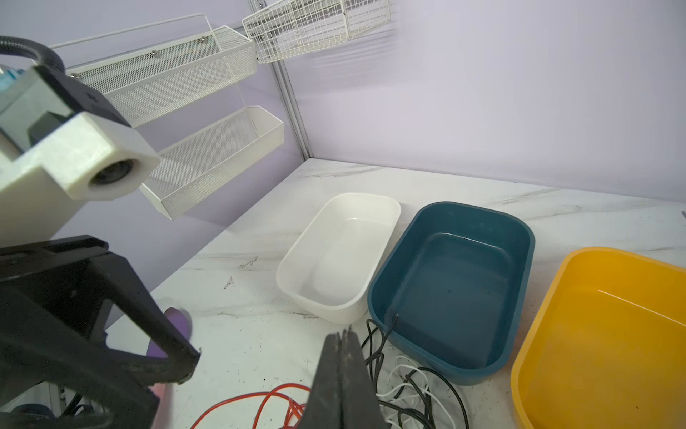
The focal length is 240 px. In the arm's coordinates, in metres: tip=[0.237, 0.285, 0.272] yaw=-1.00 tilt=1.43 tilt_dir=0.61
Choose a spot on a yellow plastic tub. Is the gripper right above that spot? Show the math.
Yellow plastic tub: at (598, 371)
Going straight down, the gripper lands: below the picture
Gap right in the picture ≈ 0.221 m
Gap up in the picture ≈ 0.065 m
Picture right, in the arm's axes = (cos(yaw), sin(yaw)) = (cos(-1.00), sin(-1.00)) = (0.540, -0.841)
Picture up, in the arm's axes = (-sin(yaw), cos(yaw)) = (0.841, 0.540)
Move = gap right · picture right + gap up · picture up = 0.221 · (0.540, -0.841) + 0.065 · (0.841, 0.540) = (0.174, -0.151) m
New position = tip + move = (0.237, 0.285) + (0.174, -0.151) = (0.411, 0.134) m
Distance to move = √(0.174² + (-0.151)²) = 0.230 m
Lined up (within 0.02 m)? 0.230 ≥ 0.02, so no
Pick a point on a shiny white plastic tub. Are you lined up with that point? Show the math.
Shiny white plastic tub: at (325, 271)
Going straight down, the gripper lands: below the picture
Gap right in the picture ≈ -0.091 m
Gap up in the picture ≈ 0.260 m
Picture right, in the arm's axes = (cos(yaw), sin(yaw)) = (cos(-1.00), sin(-1.00)) = (0.540, -0.841)
Picture up, in the arm's axes = (-sin(yaw), cos(yaw)) = (0.841, 0.540)
Move = gap right · picture right + gap up · picture up = -0.091 · (0.540, -0.841) + 0.260 · (0.841, 0.540) = (0.170, 0.217) m
New position = tip + move = (0.237, 0.285) + (0.170, 0.217) = (0.407, 0.502) m
Distance to move = √(0.170² + 0.217²) = 0.276 m
Lined up (within 0.02 m)? 0.276 ≥ 0.02, so no
